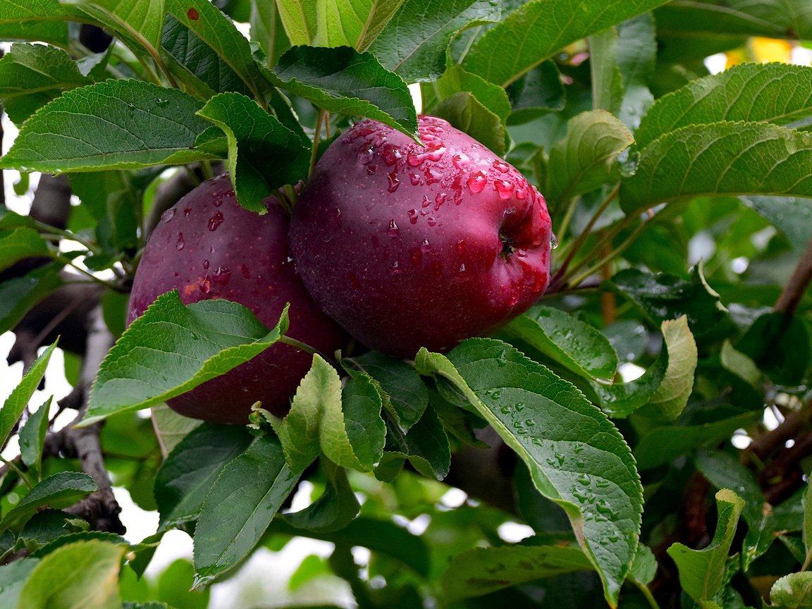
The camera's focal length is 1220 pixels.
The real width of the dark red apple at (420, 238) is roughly 3.1 inches.
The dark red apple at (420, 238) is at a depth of 14.2 inches.
